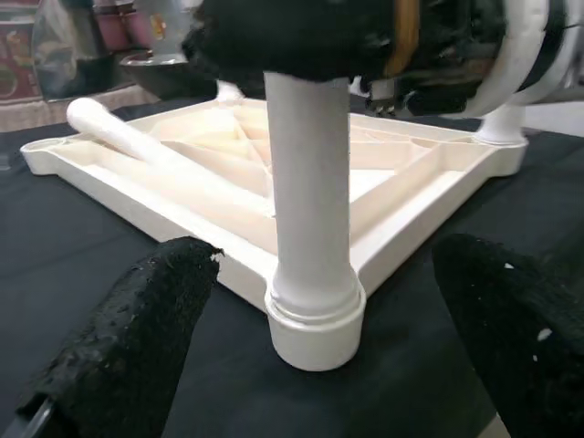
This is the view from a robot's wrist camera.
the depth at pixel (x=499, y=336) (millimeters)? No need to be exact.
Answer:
72 mm
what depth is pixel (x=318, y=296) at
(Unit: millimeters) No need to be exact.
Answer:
173 mm
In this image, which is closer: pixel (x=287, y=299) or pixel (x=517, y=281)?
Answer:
pixel (x=517, y=281)
